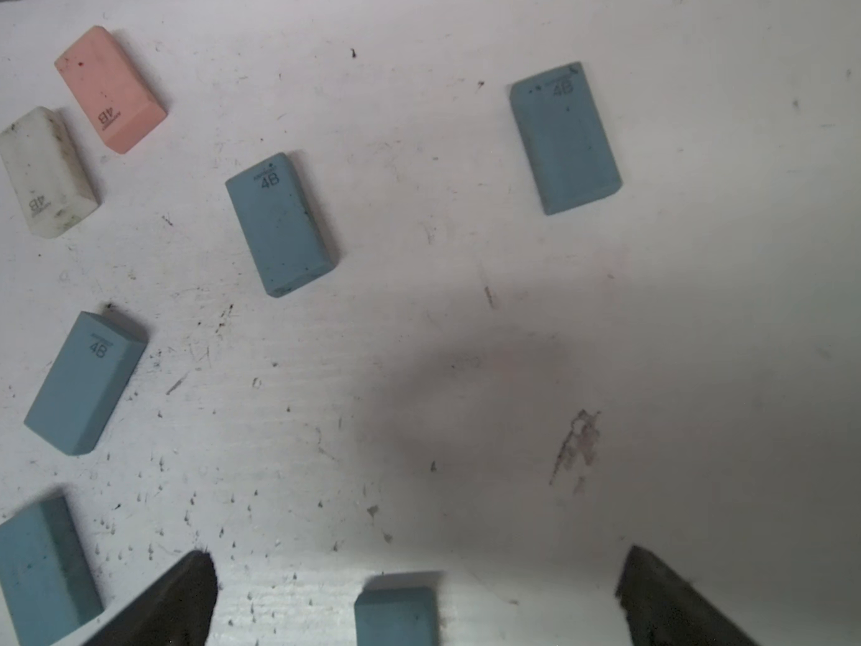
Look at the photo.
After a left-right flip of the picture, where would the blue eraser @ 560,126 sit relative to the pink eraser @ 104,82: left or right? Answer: left
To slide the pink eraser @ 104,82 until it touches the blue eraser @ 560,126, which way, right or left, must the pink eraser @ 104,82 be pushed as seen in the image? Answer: right
